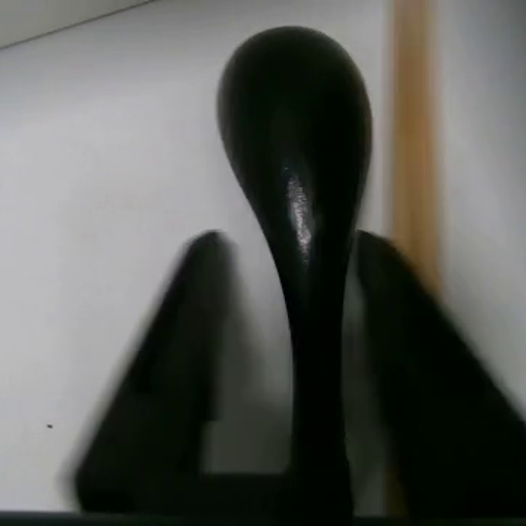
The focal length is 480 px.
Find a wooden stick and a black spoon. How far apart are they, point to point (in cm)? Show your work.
Wooden stick: at (414, 132), depth ≈ 13.3 cm
Black spoon: at (297, 132), depth ≈ 11.3 cm
Gap in the image plane ≈ 3.5 cm
Depth gap = 13.3 - 11.3 = 2.0 cm
Distance = √(gap in the image plane² + depth gap²) = √(3.5² + 2.0²) = 4.0 cm
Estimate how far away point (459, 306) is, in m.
0.12
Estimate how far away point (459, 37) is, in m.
0.14
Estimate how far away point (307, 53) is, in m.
0.12
